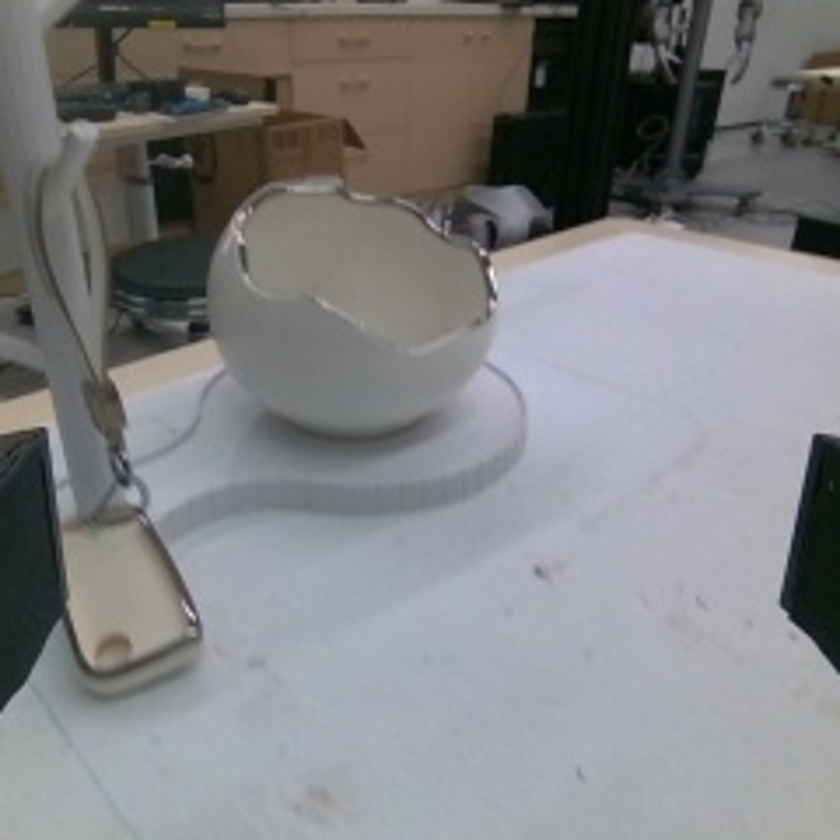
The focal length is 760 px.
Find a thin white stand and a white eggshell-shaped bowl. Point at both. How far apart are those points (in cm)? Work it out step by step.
Thin white stand: at (36, 211), depth ~ 24.4 cm
White eggshell-shaped bowl: at (351, 323), depth ~ 30.1 cm
Difference across the image ~ 10.6 cm
Depth difference = 30.1 - 24.4 = 5.7 cm
Distance = sqrt(difference across the image**2 + depth difference**2) = sqrt(10.6**2 + 5.7**2) = 12.0 cm
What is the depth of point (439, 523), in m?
0.324
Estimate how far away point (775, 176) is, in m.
3.869
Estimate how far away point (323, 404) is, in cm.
32.3
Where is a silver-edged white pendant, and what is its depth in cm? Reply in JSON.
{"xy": [127, 607], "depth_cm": 26.9}
